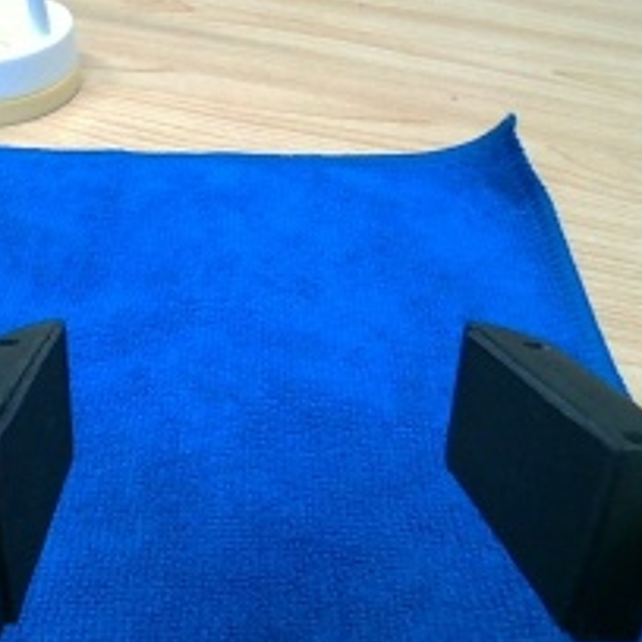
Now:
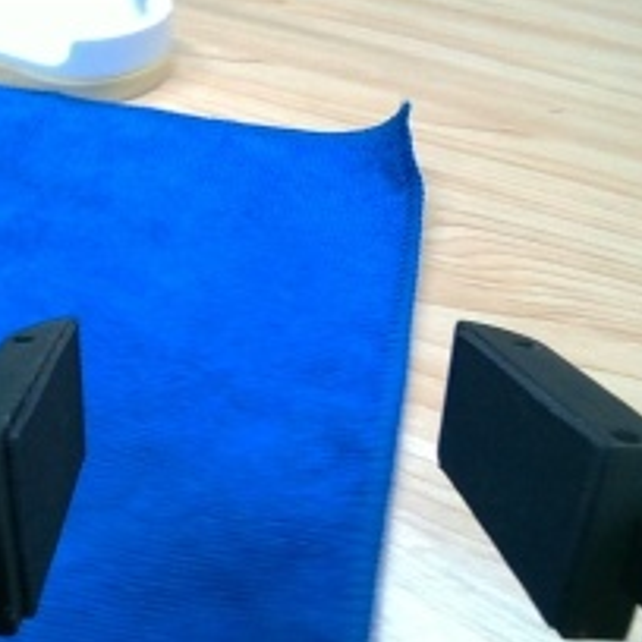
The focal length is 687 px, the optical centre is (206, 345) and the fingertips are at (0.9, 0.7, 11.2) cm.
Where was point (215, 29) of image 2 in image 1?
[124, 41]
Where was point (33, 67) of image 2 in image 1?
out of view
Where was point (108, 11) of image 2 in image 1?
[7, 31]
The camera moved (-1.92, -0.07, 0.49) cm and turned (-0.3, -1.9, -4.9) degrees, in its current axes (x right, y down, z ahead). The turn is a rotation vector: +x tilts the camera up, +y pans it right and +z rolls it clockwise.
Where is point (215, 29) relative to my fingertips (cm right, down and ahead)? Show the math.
Match in image 1: (124, 41)
Lens distortion: small
Without the rotation = (124, 41) rotated by (0.3, 1.9, 4.9) degrees = (173, 33)
Parallax in x = 173 - 215 = -42 px
Pixels from centre = 173 - 206 = -33 px
Depth = (focal length · move right - pixels from centre · move ahead) / parallax = (687 · (-1.92) - (-33) · 0.49) / (-42) = (-1319.04 - (-16.17)) / (-42) = -1302.87 / (-42) = 31.0 cm
Right of the camera = (x - centre x) · depth / focal length = (215 - 206) · 31.0 / 687 = 0.4 cm
Down from the camera = (y - centre y) · depth / focal length = (29 - 345) · 31.0 / 687 = -14.3 cm
From the fingertips = (right, down, depth) - fingertips = (0.4, -14.3, 31.0) - (0.9, 0.7, 11.2) = (-0.5, -15.0, 19.8) cm
Between the fingers? no
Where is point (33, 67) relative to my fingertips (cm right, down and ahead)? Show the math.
Match in image 1: out of view, so can't triangulate
Depth by eye ≈ 25.9 cm
Right of the camera = (x - centre x) · depth / focal length = (33 - 206) · 25.9 / 687 = -6.5 cm
Down from the camera = (y - centre y) · depth / focal length = (67 - 345) · 25.9 / 687 = -10.5 cm
From the fingertips = (right, down, depth) - fingertips = (-6.5, -10.5, 25.9) - (0.9, 0.7, 11.2) = (-7.4, -11.2, 14.7) cm
Between the fingers? no
